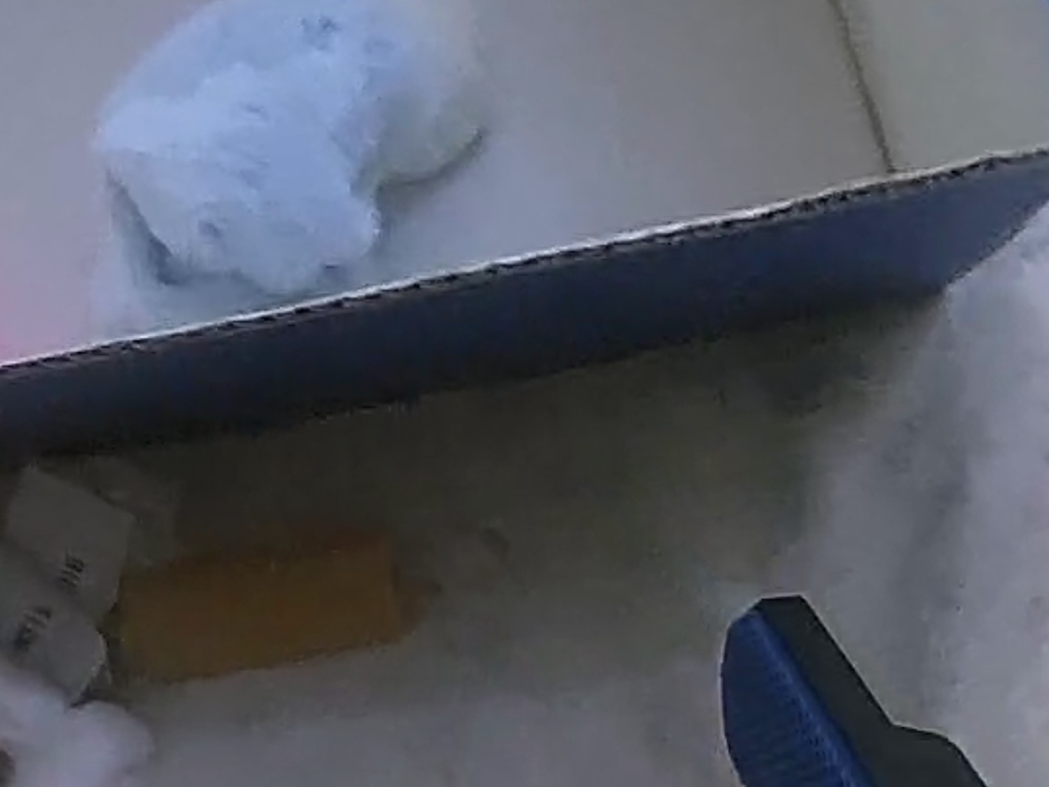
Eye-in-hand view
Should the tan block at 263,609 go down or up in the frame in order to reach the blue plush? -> Up.
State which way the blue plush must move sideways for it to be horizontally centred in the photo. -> Right.
